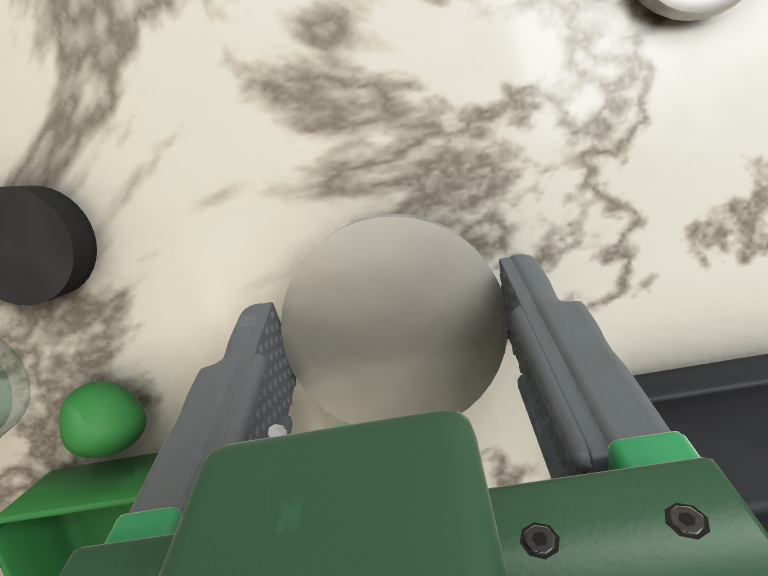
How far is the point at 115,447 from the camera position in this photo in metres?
0.189

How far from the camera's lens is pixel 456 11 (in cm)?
16.9

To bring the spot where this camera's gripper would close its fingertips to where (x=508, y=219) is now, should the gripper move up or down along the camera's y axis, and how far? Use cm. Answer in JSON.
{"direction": "up", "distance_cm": 3.5}

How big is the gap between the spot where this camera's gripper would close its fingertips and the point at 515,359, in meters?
0.066

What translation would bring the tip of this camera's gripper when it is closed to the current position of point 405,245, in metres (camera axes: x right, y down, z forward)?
(0.004, -0.022, -0.011)

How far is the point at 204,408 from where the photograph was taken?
114 mm

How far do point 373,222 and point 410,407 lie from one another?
0.060m

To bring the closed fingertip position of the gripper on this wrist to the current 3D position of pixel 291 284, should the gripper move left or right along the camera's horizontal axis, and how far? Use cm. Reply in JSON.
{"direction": "left", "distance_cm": 3.1}

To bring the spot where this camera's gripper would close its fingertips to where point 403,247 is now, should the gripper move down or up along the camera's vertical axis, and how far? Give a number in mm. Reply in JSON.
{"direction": "up", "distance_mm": 21}

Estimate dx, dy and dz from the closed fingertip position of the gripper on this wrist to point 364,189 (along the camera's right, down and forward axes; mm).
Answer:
(-10, -46, 26)

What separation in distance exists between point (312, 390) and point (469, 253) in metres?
0.066

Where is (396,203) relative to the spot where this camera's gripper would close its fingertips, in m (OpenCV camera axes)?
(0.002, -0.041, 0.027)

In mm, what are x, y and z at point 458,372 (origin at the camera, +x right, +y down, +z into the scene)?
(23, 26, 155)

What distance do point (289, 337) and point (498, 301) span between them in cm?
6.5

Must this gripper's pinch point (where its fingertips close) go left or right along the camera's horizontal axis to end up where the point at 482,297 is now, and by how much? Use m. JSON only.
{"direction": "right", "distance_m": 0.027}

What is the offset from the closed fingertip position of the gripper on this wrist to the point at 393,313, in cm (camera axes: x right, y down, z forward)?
(0.0, -0.1, -0.6)

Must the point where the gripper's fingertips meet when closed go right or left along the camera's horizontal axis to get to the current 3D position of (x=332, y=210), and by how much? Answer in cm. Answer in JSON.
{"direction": "left", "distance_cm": 2.2}

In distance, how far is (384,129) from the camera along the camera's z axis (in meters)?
0.179

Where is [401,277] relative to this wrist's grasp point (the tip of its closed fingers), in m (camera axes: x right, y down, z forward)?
(0.003, -0.012, -0.009)

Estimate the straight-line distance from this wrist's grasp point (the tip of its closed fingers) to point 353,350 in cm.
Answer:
1.6
